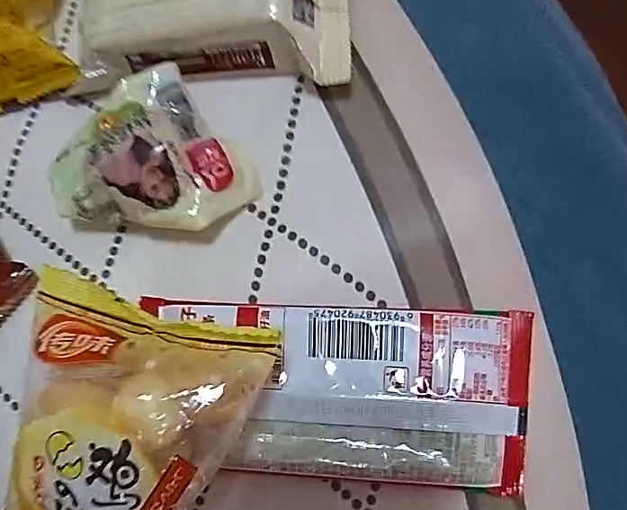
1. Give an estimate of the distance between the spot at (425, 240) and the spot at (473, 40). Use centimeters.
7.2 cm or so.
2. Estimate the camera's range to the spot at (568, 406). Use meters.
0.131 m.
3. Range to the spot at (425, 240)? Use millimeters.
Its depth is about 148 mm.
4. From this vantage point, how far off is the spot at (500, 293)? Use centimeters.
Maybe 14.2 cm.
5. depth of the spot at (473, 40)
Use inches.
Roughly 6.5 in from the viewpoint.
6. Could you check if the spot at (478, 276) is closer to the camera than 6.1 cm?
no
